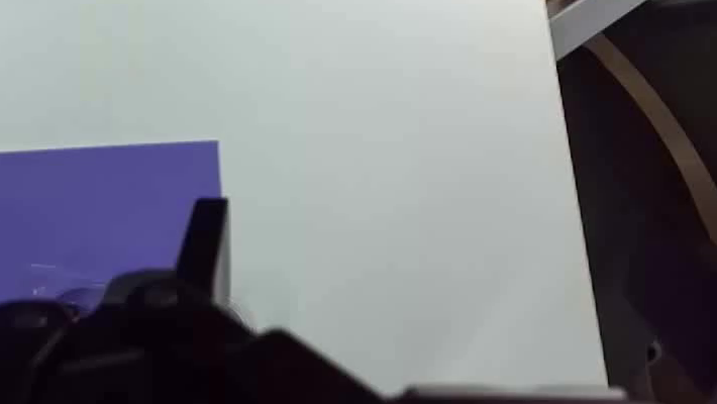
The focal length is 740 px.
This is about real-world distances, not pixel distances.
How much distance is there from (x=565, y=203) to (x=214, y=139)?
0.332 meters

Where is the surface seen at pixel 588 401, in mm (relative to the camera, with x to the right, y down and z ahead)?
(29, 26, 101)

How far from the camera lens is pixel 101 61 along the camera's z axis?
57.3cm

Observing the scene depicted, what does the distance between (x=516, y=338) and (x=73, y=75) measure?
1.521ft

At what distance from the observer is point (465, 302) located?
0.700 metres

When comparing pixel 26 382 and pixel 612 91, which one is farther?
pixel 612 91

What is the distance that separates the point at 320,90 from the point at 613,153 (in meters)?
0.589

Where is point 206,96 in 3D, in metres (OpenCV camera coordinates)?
(-0.126, -0.087, 0.601)

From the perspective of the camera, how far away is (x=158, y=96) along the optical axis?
0.590m

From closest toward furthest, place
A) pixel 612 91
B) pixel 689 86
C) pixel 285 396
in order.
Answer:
pixel 285 396 < pixel 689 86 < pixel 612 91

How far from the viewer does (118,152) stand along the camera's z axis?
1.931ft

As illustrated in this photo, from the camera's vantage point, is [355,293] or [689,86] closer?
[355,293]

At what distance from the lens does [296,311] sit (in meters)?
0.655

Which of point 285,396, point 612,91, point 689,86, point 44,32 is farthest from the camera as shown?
point 612,91

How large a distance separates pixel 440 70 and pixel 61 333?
57.8 centimetres

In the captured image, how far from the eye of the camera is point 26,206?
1.889ft

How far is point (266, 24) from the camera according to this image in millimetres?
605

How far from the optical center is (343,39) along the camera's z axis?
625mm

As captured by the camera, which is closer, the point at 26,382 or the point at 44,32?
the point at 26,382

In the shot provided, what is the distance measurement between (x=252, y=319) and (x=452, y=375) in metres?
0.197

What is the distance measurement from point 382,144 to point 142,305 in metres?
0.546

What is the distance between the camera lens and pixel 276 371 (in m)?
0.092

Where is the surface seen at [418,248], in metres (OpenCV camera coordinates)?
(0.053, 0.041, 0.678)
